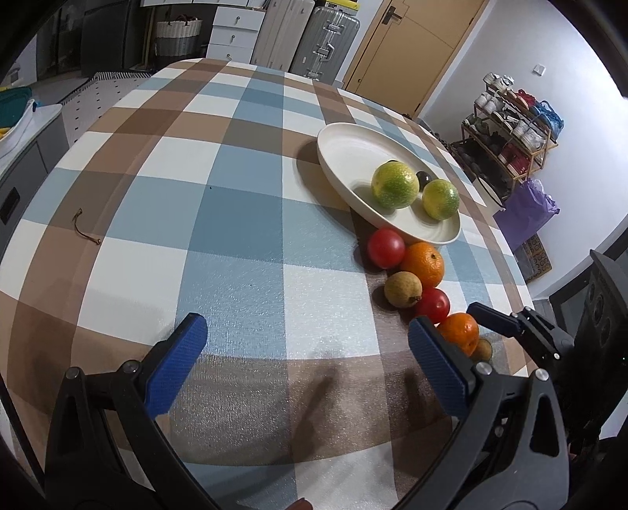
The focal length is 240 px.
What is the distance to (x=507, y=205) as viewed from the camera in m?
1.276

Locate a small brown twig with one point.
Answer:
(97, 241)

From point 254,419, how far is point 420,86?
3.362 m

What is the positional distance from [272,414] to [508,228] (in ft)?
6.206

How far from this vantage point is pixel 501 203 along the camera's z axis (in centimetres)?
132.6

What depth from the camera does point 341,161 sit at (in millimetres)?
325

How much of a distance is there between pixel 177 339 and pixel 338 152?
0.318 meters

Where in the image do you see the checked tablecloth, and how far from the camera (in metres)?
(236, 219), 0.211 metres

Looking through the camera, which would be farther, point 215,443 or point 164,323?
point 164,323

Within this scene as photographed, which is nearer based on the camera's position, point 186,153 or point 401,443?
point 401,443

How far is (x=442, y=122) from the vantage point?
2300 mm

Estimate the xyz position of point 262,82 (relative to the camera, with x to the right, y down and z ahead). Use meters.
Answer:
(-0.098, -0.361, 0.440)

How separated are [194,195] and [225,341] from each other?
0.137 meters

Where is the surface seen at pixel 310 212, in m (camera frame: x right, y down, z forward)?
(0.003, -0.035, 0.250)

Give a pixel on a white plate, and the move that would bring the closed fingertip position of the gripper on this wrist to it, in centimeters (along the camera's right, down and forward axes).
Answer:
(338, 157), offset (4.4, -16.1, 19.5)

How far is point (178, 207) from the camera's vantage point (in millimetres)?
196

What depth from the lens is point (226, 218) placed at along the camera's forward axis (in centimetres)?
20.8

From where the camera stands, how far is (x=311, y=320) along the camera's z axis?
7.18 inches

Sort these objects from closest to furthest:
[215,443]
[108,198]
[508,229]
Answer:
[215,443] → [108,198] → [508,229]

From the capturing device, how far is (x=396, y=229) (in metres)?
0.233
